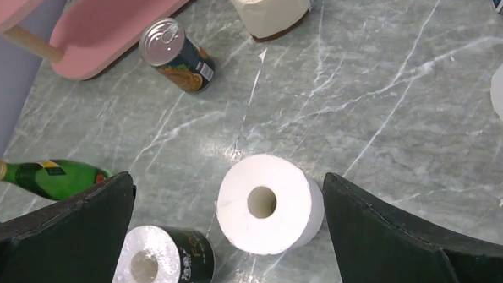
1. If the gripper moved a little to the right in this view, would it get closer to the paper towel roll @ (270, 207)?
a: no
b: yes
b
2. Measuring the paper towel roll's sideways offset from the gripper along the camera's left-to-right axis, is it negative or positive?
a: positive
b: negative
a
